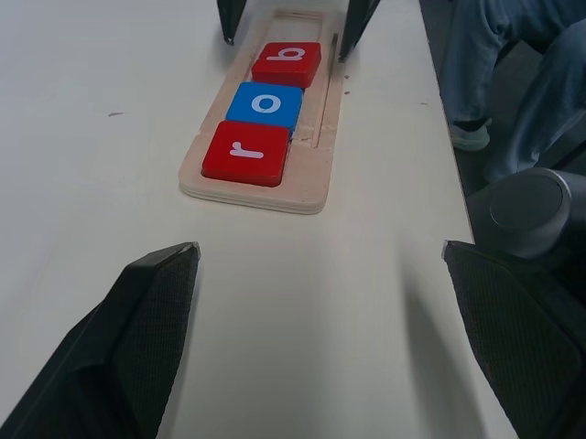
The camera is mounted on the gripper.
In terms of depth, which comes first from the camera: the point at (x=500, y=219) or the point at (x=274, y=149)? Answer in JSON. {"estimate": "point at (x=274, y=149)"}
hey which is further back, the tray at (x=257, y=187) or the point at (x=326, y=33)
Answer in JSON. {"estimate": "point at (x=326, y=33)"}
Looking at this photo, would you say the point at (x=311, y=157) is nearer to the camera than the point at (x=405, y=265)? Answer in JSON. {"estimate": false}
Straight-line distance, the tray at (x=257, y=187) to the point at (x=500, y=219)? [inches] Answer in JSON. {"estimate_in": 10.8}
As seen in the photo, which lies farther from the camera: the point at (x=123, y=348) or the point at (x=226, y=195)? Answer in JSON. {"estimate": "point at (x=226, y=195)"}
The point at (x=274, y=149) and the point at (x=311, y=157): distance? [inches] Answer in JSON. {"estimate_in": 0.8}
